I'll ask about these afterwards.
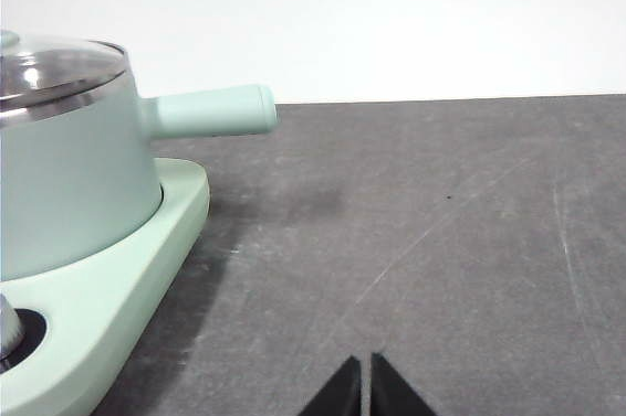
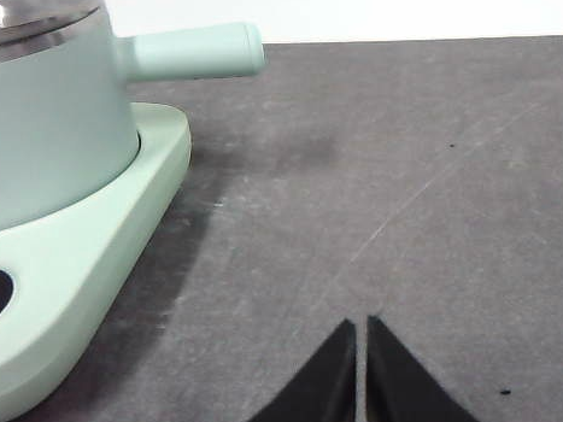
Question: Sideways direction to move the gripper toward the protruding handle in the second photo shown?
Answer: left

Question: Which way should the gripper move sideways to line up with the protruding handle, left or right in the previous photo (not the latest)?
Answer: left

